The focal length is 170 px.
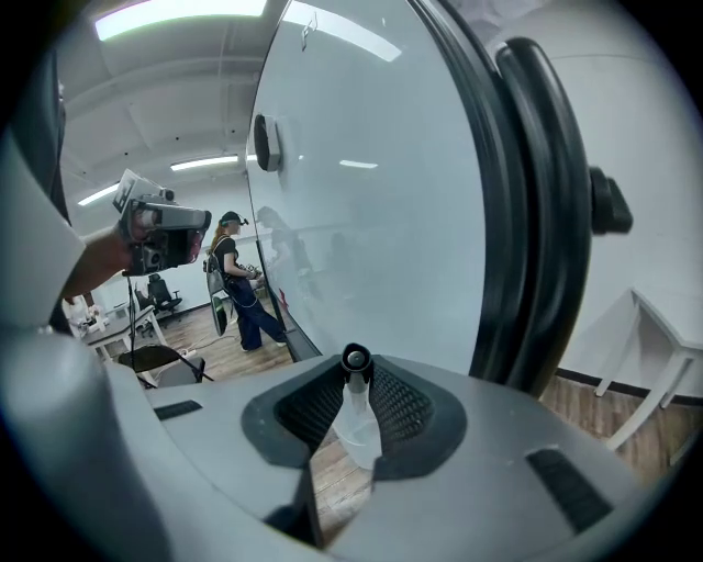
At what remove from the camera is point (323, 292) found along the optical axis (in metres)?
0.252

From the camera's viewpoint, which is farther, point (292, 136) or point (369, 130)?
point (292, 136)

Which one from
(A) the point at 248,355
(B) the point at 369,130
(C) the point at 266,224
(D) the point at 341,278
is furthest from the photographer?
(A) the point at 248,355

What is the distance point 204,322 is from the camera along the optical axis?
2.624 meters

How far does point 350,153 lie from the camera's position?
11.7 cm

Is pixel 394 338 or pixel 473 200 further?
pixel 394 338

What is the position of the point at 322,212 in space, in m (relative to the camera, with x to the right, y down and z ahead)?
(-0.037, -0.076, 0.183)

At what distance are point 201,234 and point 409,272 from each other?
28.5 cm

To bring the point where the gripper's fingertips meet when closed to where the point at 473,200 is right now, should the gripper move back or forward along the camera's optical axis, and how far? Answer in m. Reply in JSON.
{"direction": "back", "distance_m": 0.045}

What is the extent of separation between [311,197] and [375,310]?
15.9 cm

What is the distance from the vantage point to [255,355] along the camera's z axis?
66.36 inches

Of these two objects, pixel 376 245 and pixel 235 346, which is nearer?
pixel 376 245

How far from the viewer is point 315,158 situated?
16.3 cm

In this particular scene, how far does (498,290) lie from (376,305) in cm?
10.0

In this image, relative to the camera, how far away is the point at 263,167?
264 millimetres

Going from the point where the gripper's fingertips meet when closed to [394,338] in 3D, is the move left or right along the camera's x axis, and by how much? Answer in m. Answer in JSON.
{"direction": "right", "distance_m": 0.043}

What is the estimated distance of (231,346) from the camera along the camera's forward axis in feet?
6.177

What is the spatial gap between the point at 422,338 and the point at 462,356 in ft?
0.103

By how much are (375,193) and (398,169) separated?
2.6 cm

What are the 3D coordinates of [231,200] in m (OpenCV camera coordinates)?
(-3.135, -1.981, 3.434)

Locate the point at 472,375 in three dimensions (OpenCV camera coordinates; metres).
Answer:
(0.073, 0.061, 0.080)

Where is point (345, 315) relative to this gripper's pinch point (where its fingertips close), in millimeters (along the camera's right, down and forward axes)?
(-4, -5, 102)

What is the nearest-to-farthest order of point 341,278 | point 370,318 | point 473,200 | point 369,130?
point 473,200 < point 369,130 < point 370,318 < point 341,278

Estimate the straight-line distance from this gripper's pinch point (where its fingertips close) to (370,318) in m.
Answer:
0.062

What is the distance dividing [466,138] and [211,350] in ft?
9.491

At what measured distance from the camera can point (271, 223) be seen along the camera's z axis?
1.510ft

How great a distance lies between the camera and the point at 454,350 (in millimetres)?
91
